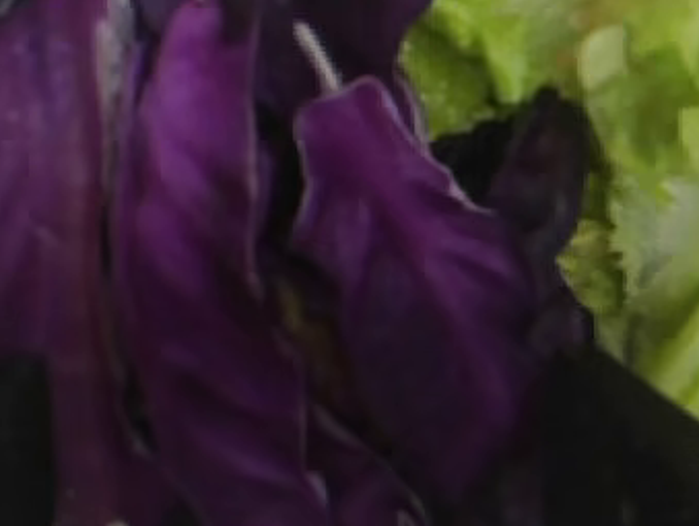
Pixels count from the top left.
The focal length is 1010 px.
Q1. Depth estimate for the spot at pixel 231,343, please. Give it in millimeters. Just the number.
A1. 145

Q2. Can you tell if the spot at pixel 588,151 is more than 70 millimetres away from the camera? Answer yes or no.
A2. yes

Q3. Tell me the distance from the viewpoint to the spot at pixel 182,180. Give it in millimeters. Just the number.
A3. 136

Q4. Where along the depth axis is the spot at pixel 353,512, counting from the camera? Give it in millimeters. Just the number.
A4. 160

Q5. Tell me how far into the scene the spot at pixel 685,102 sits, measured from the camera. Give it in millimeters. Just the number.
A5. 125

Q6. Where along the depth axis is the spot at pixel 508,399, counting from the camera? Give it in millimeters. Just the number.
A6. 153

